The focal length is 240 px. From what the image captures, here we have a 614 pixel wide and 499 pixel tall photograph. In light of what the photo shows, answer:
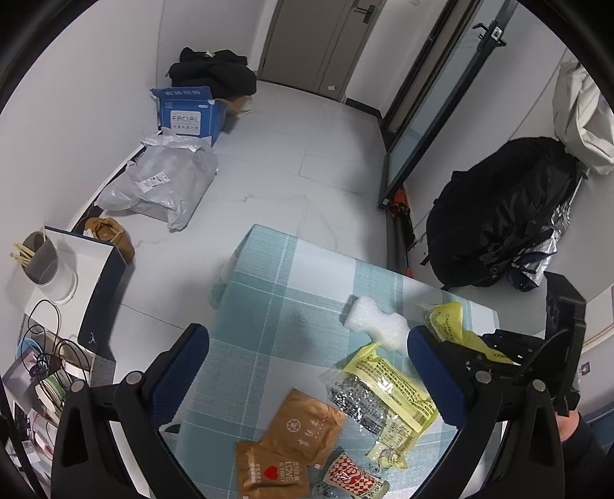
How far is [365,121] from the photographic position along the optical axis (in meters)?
1.714

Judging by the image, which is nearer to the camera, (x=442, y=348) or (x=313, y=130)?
(x=442, y=348)

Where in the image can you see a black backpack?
(499, 214)

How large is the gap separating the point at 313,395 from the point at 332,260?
0.504ft

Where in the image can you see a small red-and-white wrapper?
(351, 477)

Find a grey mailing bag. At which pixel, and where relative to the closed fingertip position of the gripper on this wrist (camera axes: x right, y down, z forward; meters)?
(161, 188), offset (-0.451, -0.262, 0.482)

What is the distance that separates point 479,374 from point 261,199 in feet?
2.975

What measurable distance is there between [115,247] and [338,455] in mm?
576

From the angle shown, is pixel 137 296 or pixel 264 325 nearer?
pixel 264 325

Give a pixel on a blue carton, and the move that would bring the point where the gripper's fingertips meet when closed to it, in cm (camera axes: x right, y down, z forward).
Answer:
[188, 114], offset (-52.0, -68.5, 67.4)

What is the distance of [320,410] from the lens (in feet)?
0.609

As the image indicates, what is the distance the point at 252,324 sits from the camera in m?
0.214

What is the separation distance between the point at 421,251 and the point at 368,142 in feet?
3.328

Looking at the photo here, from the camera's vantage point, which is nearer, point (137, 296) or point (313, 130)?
point (137, 296)

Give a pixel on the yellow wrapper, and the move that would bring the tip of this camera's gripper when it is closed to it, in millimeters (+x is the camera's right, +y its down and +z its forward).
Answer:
(449, 326), offset (142, 30, 66)

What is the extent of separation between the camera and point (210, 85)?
2.244 feet

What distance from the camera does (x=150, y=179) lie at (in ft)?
2.032

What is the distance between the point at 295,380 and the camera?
0.649 feet

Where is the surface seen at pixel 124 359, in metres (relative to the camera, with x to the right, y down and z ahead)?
(-0.487, 0.262, 0.456)

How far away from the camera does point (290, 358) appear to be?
0.208 metres

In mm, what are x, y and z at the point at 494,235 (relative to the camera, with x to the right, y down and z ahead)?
(389, -55, 371)

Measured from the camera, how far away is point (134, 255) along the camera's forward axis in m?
0.611
